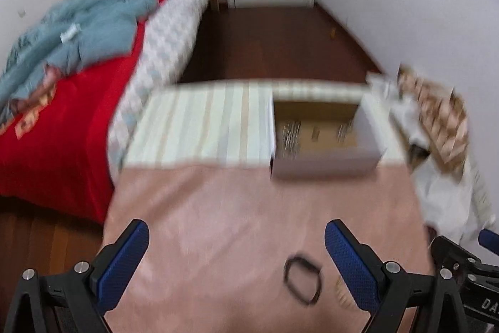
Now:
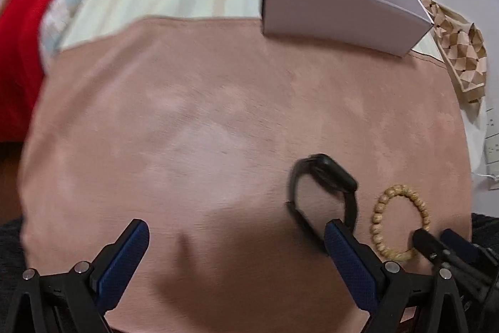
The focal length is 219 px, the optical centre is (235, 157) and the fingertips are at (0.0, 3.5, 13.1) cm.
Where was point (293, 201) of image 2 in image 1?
[287, 278]
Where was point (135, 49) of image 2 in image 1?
[190, 186]
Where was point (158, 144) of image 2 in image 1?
[210, 247]
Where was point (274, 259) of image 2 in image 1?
[276, 310]
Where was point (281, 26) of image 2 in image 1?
[282, 175]
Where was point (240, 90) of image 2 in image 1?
[257, 217]
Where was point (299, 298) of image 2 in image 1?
[292, 332]
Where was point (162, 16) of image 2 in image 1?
[207, 161]
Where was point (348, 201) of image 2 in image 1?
[318, 277]
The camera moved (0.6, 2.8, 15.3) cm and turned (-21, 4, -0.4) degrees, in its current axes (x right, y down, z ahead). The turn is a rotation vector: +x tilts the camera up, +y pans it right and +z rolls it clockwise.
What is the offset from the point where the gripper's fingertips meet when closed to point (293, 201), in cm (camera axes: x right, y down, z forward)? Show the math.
Same point in image 1: (287, 278)
Lens distortion: too large to triangulate
Depth ≈ 16.3 cm
Right of the camera ≈ 4.5 cm
Down from the camera ≈ 3.5 cm
From the fingertips = (right, down, depth) - fingertips = (4.5, 3.5, 16.3) - (0.0, 3.5, 13.1) = (4.5, 0.0, 3.2) cm
Between the fingers? no
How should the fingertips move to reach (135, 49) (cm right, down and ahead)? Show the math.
Same point in image 1: (190, 186)
Lens distortion: too large to triangulate
Depth ≈ 19.5 cm
Right of the camera ≈ -10.7 cm
Down from the camera ≈ -11.4 cm
From the fingertips = (right, down, depth) - fingertips = (-10.7, -11.4, 19.5) - (0.0, 3.5, 13.1) = (-10.7, -14.9, 6.4) cm
Between the fingers? no
